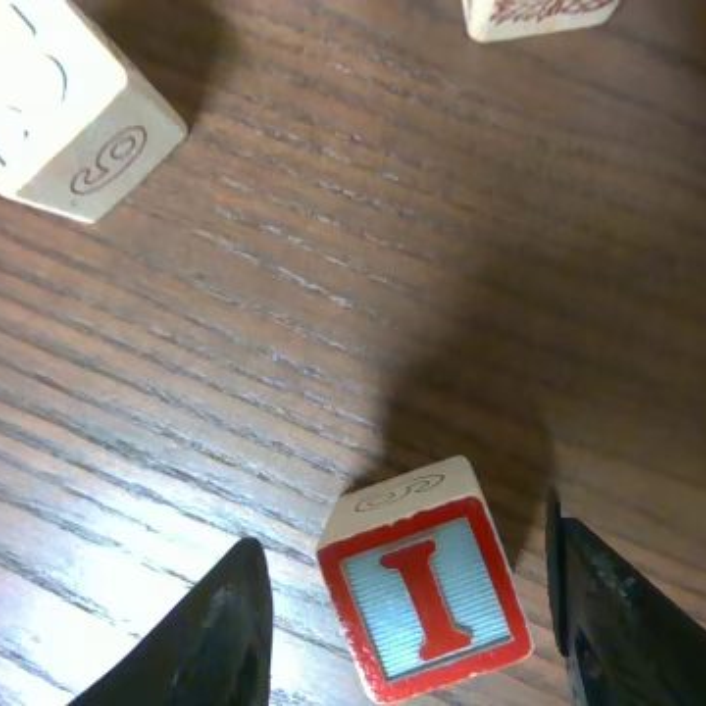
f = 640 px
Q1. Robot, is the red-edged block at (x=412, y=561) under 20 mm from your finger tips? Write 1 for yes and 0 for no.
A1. 1

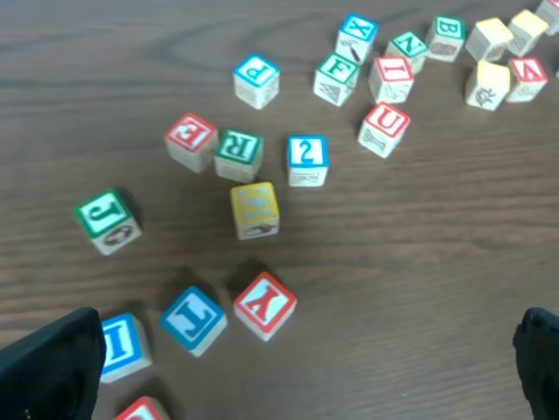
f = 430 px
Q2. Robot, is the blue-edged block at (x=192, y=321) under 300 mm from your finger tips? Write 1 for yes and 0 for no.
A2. 1

